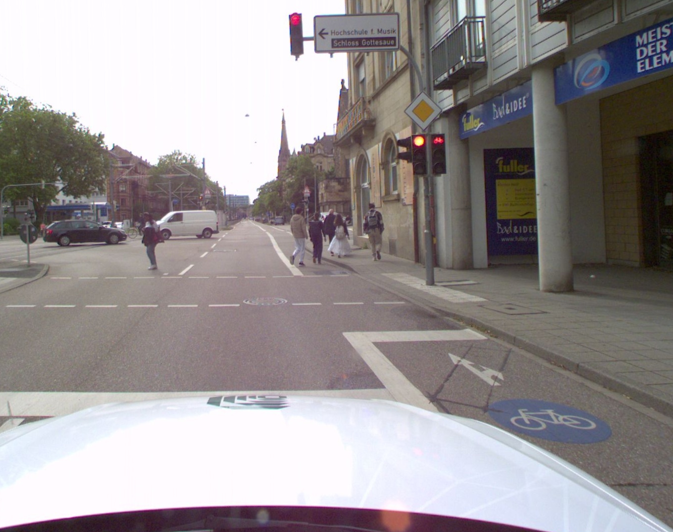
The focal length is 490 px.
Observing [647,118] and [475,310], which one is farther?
[647,118]

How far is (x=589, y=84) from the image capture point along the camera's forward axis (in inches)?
321

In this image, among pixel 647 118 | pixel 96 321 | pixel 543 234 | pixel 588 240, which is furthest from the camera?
pixel 588 240

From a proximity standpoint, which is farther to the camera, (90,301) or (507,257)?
(507,257)

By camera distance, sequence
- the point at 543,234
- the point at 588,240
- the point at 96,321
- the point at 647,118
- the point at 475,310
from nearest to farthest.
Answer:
1. the point at 96,321
2. the point at 475,310
3. the point at 543,234
4. the point at 647,118
5. the point at 588,240

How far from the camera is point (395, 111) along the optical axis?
15333 mm

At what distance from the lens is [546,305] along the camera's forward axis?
7.97 m

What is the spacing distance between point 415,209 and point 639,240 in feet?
16.1

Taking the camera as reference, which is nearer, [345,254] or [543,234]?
[543,234]

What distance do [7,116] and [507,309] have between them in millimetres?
75833

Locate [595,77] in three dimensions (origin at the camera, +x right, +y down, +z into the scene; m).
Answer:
(3.81, -2.85, 8.04)

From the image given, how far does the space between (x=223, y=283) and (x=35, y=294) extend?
152 inches

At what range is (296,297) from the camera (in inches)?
350

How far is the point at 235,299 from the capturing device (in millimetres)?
8656

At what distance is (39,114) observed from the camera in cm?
5768

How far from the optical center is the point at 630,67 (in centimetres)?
749

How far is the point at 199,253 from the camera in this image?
19755 mm

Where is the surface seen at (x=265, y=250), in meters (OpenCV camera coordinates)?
(-3.37, -0.67, 21.92)

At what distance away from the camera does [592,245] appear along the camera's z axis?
536 inches

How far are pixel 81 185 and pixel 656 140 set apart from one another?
73.3 metres

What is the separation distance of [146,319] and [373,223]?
30.0ft

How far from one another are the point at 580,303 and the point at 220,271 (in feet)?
27.6

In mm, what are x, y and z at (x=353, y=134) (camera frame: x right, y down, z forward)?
(524, -5244, 19741)
